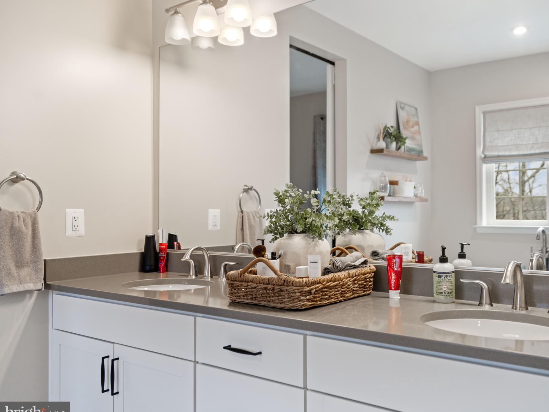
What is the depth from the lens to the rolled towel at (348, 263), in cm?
175.0
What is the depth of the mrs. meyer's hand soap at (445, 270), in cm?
164.3
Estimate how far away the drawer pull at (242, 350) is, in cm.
153.2
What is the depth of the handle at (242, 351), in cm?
153.2
